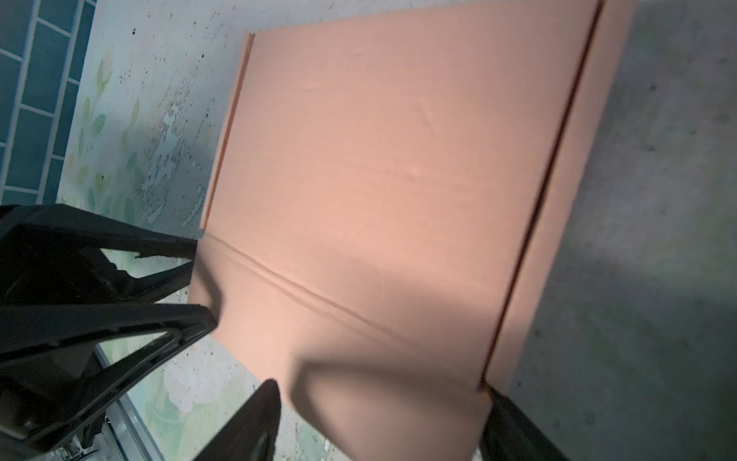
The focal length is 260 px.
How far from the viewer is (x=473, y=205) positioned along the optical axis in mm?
75

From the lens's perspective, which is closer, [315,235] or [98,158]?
[315,235]

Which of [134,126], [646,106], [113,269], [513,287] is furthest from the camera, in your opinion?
[134,126]

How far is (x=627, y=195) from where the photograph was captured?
91 millimetres

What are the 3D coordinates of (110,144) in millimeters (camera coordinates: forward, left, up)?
(339, 323, 100)

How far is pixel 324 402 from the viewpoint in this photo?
93 millimetres

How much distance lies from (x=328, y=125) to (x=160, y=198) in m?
0.24

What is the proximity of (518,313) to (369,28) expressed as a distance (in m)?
0.10

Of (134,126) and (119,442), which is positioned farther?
(134,126)

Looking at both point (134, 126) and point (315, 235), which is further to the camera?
point (134, 126)

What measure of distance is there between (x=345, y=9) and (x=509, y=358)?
18.9cm

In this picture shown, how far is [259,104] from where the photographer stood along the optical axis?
12.9 cm

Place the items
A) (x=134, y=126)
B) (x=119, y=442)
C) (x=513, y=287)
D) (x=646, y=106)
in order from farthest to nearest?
(x=134, y=126)
(x=119, y=442)
(x=646, y=106)
(x=513, y=287)

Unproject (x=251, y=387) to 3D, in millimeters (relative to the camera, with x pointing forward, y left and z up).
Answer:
(173, 77, -97)

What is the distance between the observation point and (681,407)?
0.08m

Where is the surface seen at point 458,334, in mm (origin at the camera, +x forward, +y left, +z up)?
(73, -25, -27)

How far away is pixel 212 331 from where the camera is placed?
5.04 inches

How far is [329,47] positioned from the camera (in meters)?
0.11

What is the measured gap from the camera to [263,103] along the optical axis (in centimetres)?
12.8

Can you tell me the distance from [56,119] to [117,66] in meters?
0.24

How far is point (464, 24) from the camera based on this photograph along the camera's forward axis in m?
0.08

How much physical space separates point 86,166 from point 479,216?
0.53 m

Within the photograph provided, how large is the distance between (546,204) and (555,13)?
0.05 metres
